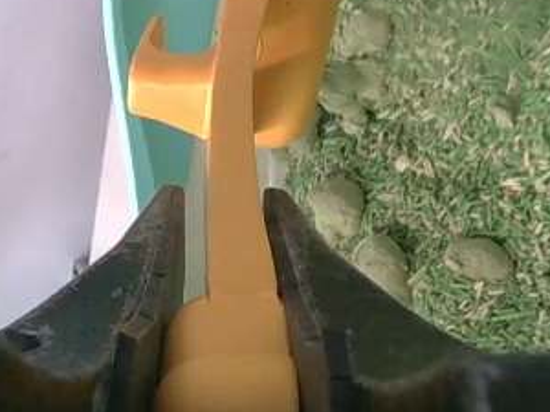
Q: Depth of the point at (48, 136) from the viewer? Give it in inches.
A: 34.3 in
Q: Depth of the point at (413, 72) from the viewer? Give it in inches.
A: 12.7 in
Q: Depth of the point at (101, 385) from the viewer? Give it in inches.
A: 2.5 in
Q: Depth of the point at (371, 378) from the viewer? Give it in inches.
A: 2.5 in
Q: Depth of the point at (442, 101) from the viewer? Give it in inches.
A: 12.3 in
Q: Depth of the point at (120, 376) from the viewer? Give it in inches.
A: 2.7 in
